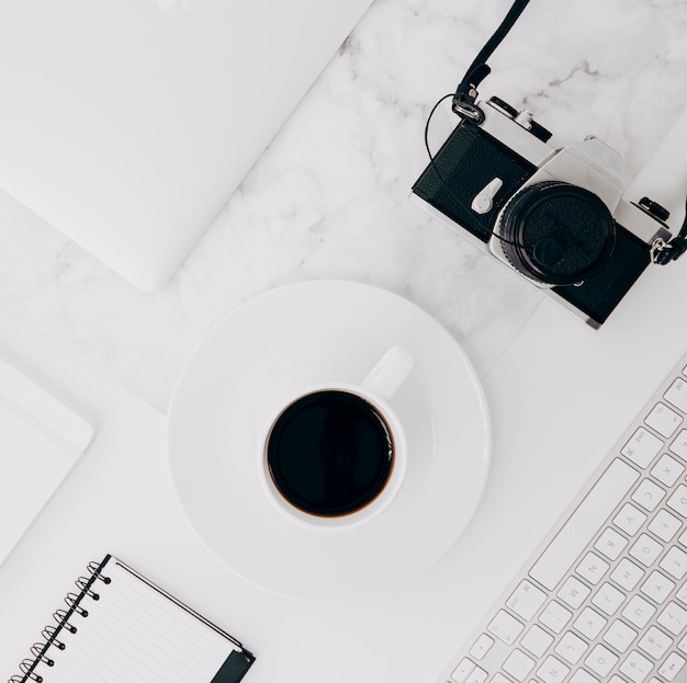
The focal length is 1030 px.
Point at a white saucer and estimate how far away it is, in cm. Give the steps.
Pixel: (300, 360)
Edges: (181, 373), (477, 502)
Span in the image = sqrt((477 - 181)^2 + (502 - 373)^2) = 323 px
Actual span: about 19.9 cm
Depth = focal length * actual span / span in the image = 1030 * 19.9 / 323 = 63.5 cm
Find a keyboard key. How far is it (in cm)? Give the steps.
Pixel: (583, 523)
Edges: (539, 582), (628, 465)
Span in the image = sqrt((628 - 539)^2 + (582 - 465)^2) = 147 px
Actual span: about 8.8 cm
Depth = focal length * actual span / span in the image = 1030 * 8.8 / 147 = 61.7 cm
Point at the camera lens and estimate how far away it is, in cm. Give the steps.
Pixel: (556, 232)
Edges: (500, 222), (614, 243)
Span in the image = sqrt((614 - 500)^2 + (243 - 222)^2) = 116 px
Actual span: about 6.3 cm
Depth = focal length * actual span / span in the image = 1030 * 6.3 / 116 = 55.9 cm
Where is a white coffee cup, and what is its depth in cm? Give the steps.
Pixel: (337, 450)
Edges: (286, 518), (407, 353)
Span in the image = sqrt((407 - 286)^2 + (518 - 353)^2) = 205 px
Actual span: about 12.4 cm
Depth = focal length * actual span / span in the image = 1030 * 12.4 / 205 = 62.3 cm
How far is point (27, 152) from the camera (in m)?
0.596
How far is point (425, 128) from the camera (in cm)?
64.2
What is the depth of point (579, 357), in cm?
63.9
